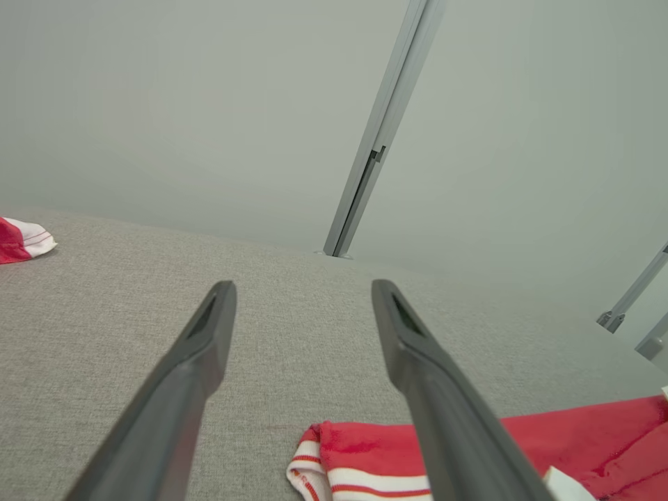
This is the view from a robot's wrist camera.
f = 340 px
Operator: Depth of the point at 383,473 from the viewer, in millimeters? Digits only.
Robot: 200
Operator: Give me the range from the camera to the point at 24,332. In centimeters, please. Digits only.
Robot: 20.8
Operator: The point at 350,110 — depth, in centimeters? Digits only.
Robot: 67.3
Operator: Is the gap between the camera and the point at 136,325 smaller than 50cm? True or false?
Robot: true
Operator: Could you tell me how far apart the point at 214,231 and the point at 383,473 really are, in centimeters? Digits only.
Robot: 60.9
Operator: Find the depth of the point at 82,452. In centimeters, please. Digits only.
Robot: 16.0
